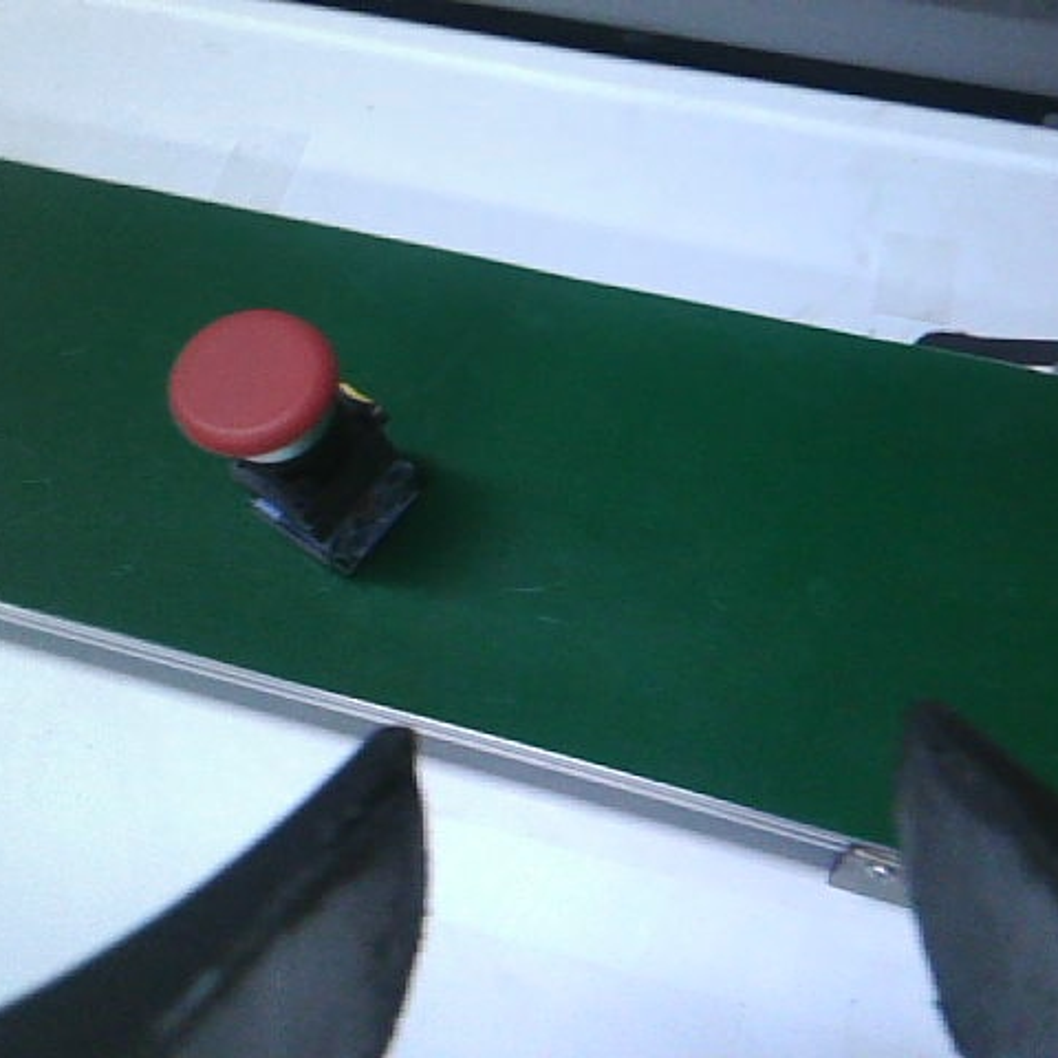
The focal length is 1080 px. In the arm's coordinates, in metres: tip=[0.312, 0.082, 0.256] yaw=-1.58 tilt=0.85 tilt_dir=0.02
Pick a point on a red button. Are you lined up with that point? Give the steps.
Red button: at (252, 384)
Where the gripper would land if it went straight down: (706, 985)
Offset right in the picture ≈ -0.094 m
Offset up in the picture ≈ 0.111 m
Picture right, in the arm's axes = (cos(yaw), sin(yaw)) = (cos(-1.58), sin(-1.58)) = (-0.009, -1.000)
Picture up, in the arm's axes = (-sin(yaw), cos(yaw)) = (1.000, -0.009)
Move = offset right * picture right + offset up * picture up = -0.094 * (-0.009, -1.000) + 0.111 * (1.000, -0.009) = (0.112, 0.093) m
Target = tip + move = (0.312, 0.082) + (0.112, 0.093) = (0.424, 0.175) m
Distance to move = sqrt(0.112^2 + 0.093^2) = 0.146 m
Lined up (within 0.02 m)? 0.146 >= 0.02, so no
